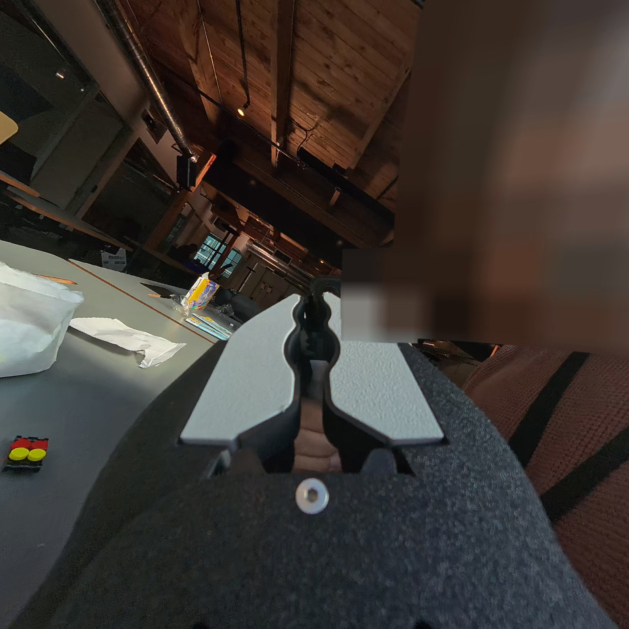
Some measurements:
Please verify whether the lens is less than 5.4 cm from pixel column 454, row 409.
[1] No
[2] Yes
[1]
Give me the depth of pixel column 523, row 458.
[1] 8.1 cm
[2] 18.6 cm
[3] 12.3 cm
[2]
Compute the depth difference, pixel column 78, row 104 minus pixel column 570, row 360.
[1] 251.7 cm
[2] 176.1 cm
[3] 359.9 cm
[3]
